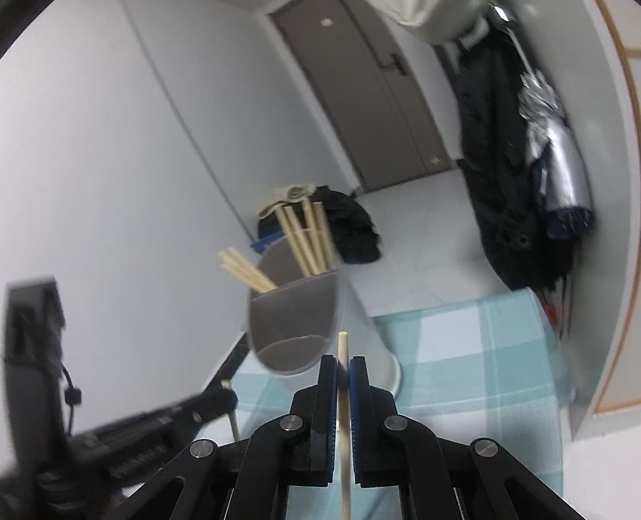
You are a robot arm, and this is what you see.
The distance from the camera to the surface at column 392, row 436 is 6.8 centimetres.
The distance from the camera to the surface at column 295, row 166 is 196.8 centimetres.
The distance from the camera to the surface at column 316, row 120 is 234.9 centimetres.
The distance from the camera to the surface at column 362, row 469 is 5.9 centimetres.
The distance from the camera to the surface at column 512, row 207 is 35.3 centimetres.
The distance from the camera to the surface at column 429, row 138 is 214.3 centimetres.
